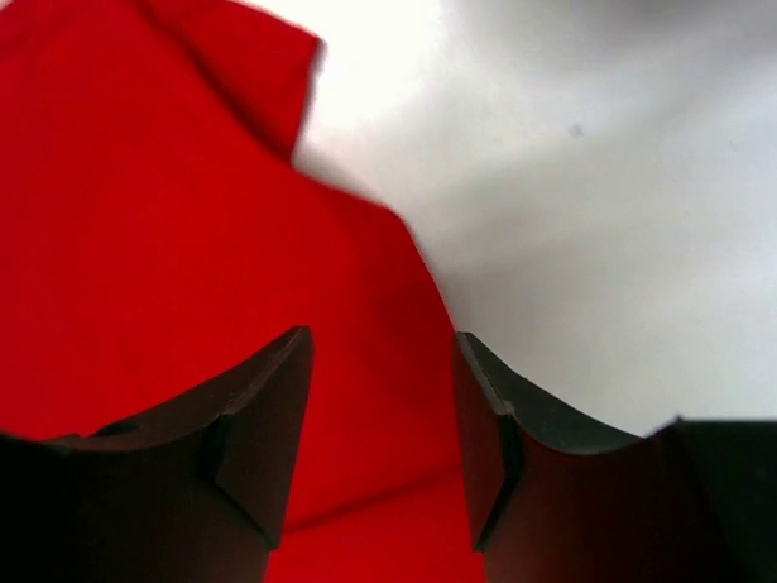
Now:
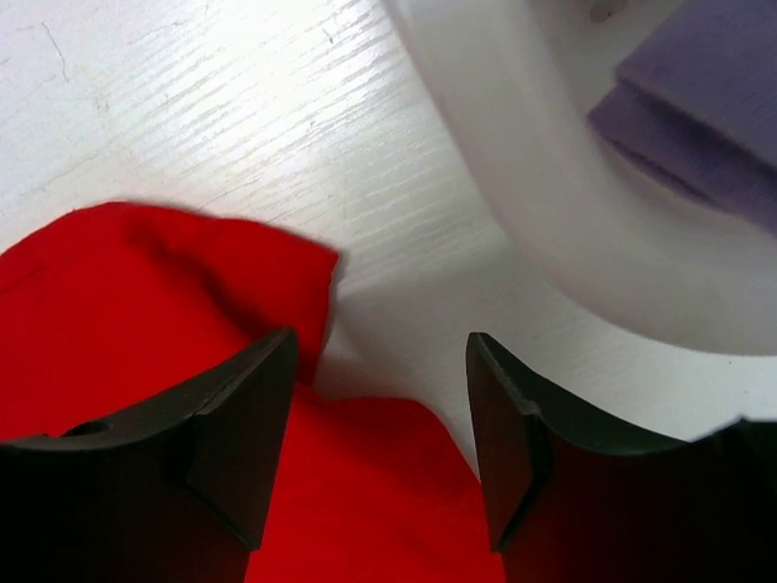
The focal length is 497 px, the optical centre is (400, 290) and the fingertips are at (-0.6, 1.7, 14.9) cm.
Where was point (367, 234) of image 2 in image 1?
[346, 22]
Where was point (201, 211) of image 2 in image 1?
out of view
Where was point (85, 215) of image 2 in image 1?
out of view
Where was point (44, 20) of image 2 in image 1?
out of view
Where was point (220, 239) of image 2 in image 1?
[207, 18]
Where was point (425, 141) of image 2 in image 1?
out of view
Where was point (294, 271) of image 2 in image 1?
[274, 55]
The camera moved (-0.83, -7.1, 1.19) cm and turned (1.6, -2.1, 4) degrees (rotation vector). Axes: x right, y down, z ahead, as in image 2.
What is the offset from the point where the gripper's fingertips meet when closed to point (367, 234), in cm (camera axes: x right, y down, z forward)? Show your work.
Same point in image 1: (346, 22)
Lens distortion: small
Without the rotation = (346, 22) rotated by (-1.6, 2.1, -4) degrees = (347, 44)
Disparity in y = 44 − 234 = -190 px
Pixels from centre = 44 − 290 = -246 px
Depth = (focal length × move down − pixels from centre × move ahead) ÷ disparity = (497 × (-7.1) − (-246) × 1.19) ÷ (-190) = (-3528.7 − (-292.74)) ÷ (-190) = -3235.96 ÷ (-190) = 17.0 cm
Right of the camera = (x − centre x) × depth ÷ focal length = (367 − 400) × 17.0 ÷ 497 = -1.1 cm
Down from the camera = (y − centre y) × depth ÷ focal length = (234 − 290) × 17.0 ÷ 497 = -1.9 cm
From the fingertips = (right, down, depth) − fingertips = (-1.1, -1.9, 17.0) − (-0.6, 1.7, 14.9) = (-0.5, -3.6, 2.1) cm
Between the fingers? no
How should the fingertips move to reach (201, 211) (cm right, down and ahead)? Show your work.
Same point in image 1: out of view, so can't triangulate
Depth by eye ≈ 17.0 cm
Right of the camera = (x − centre x) × depth ÷ focal length = (201 − 400) × 17.0 ÷ 497 = -6.8 cm
Down from the camera = (y − centre y) × depth ÷ focal length = (211 − 290) × 17.0 ÷ 497 = -2.7 cm
From the fingertips = (right, down, depth) − fingertips = (-6.8, -2.7, 17.0) − (-0.6, 1.7, 14.9) = (-6.2, -4.4, 2.1) cm
Between the fingers? no
